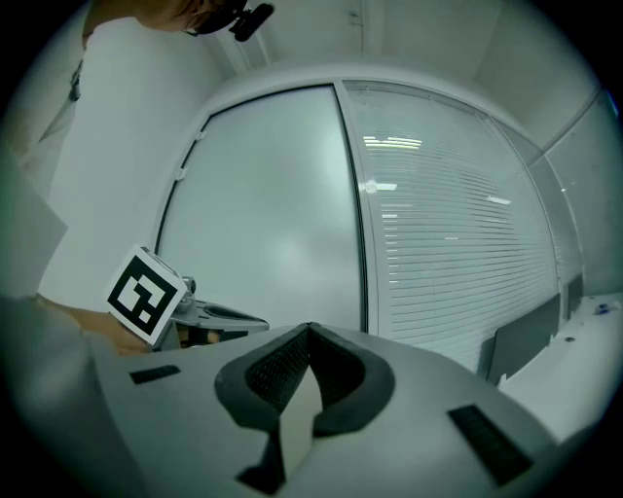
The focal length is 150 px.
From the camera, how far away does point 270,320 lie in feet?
1.271

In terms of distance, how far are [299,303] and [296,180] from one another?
40.1 cm

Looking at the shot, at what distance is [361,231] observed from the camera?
1.316 feet

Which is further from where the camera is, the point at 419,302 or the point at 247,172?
the point at 247,172

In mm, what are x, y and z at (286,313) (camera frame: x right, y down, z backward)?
(-66, 179, -387)

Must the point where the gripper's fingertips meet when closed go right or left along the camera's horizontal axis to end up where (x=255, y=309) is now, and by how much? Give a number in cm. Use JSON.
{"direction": "left", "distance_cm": 15.5}

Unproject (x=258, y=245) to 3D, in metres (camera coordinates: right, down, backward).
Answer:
(-0.163, -0.012, -0.445)

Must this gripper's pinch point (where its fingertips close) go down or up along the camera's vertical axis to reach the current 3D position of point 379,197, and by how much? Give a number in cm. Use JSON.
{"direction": "up", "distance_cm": 20.7}

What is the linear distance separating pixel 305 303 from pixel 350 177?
1.391ft

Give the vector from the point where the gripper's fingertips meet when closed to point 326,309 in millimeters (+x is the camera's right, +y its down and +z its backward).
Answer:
(50, 109, -269)

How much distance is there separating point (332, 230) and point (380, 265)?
0.165 meters

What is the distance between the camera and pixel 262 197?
1.588ft

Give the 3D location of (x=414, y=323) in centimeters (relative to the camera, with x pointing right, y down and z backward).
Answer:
(27.8, 19.9, -32.2)

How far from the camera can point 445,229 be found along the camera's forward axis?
1.190ft

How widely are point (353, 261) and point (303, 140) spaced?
52.2 centimetres

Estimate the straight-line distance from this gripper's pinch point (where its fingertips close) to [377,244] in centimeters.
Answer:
32.7

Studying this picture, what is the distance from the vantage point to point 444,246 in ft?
1.158

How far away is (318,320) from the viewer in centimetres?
37.1

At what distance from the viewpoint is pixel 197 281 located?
45.1 centimetres

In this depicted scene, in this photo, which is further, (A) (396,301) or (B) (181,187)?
(B) (181,187)

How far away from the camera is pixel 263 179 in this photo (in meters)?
0.503

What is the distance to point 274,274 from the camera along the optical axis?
1.367 feet

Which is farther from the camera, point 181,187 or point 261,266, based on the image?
point 181,187

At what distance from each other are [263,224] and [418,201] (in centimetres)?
50.2

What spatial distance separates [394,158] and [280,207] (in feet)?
1.455
